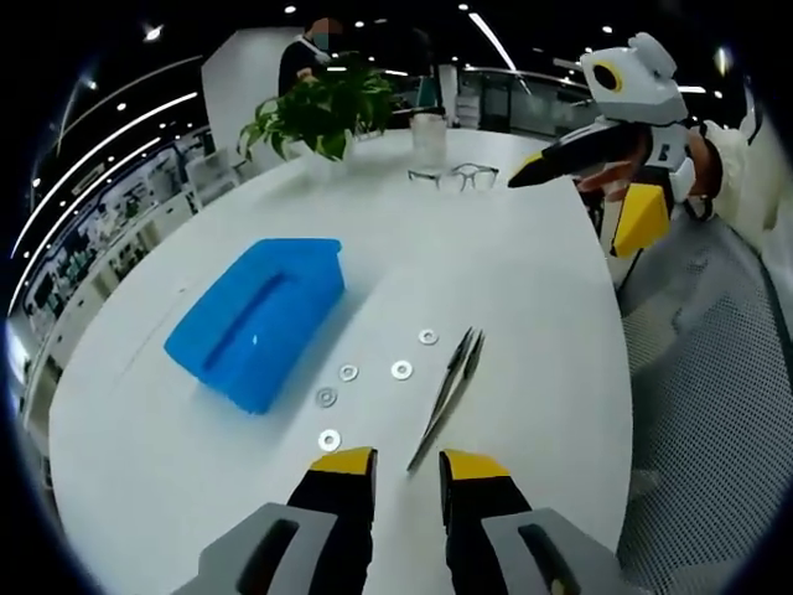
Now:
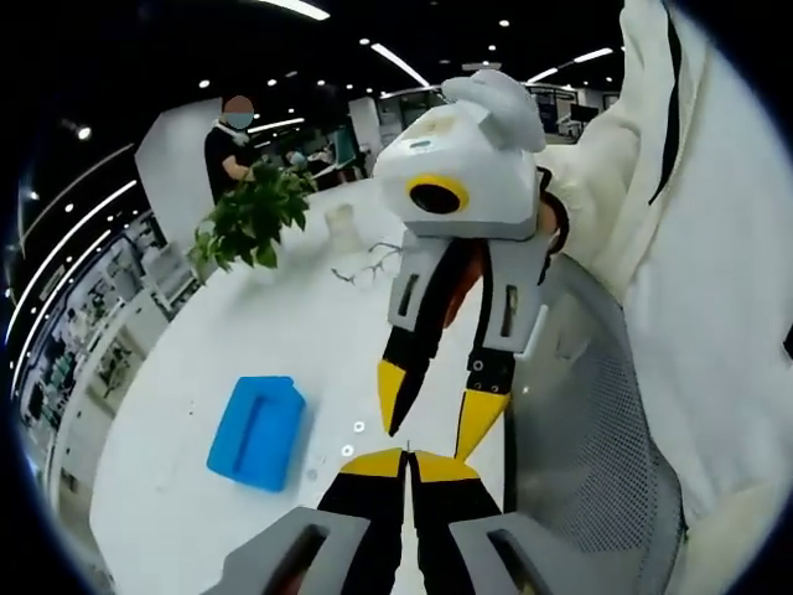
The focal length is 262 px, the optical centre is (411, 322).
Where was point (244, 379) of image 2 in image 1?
[266, 242]
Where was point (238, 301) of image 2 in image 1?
[282, 193]
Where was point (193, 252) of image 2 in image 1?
[249, 128]
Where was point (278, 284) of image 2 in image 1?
[335, 184]
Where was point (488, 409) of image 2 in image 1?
moved
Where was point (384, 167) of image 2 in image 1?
moved
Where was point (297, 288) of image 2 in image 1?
[360, 186]
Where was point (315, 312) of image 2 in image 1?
[379, 206]
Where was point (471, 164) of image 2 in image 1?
moved
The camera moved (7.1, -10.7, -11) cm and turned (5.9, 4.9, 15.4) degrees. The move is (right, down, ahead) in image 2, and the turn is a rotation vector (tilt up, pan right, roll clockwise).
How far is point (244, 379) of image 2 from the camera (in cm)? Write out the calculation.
Match in image 1: (266, 242)
Lens distortion: too large to triangulate
Depth ~ 36.2 cm
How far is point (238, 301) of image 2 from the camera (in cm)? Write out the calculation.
Match in image 1: (282, 193)
Lens distortion: too large to triangulate
Depth ~ 65.9 cm
